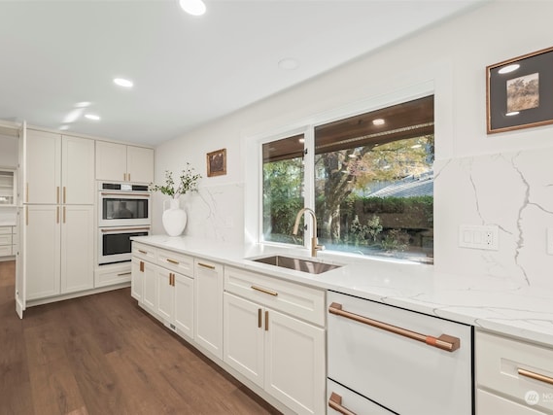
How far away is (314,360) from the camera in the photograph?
4.48 ft

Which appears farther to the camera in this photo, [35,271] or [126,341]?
[35,271]

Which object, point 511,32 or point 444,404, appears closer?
point 444,404

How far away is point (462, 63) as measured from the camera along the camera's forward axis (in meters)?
1.38

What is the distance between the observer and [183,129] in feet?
11.5

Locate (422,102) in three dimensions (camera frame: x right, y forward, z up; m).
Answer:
(0.94, 1.71, 0.68)

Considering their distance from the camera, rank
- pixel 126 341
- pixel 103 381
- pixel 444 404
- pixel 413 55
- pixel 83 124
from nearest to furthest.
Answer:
pixel 444 404 → pixel 413 55 → pixel 103 381 → pixel 126 341 → pixel 83 124

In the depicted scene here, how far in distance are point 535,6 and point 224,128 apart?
2.54 metres

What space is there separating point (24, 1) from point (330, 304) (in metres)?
2.11

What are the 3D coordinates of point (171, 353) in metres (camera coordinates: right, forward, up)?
(-0.87, 2.30, -1.22)

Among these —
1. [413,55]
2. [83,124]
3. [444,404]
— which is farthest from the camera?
[83,124]

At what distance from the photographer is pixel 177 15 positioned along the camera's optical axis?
1433mm

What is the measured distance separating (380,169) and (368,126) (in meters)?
0.34

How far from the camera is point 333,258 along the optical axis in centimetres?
193

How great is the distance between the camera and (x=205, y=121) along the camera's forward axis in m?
3.15

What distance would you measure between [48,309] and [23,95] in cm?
243

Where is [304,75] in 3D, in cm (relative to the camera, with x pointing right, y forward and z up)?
(22, 203, 99)

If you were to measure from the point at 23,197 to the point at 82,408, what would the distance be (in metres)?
2.42

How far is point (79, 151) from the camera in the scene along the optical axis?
3.69 m

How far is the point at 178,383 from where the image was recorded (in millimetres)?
1913

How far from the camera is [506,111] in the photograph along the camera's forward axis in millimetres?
1231

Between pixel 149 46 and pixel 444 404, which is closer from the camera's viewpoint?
pixel 444 404

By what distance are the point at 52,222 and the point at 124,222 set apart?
2.64ft
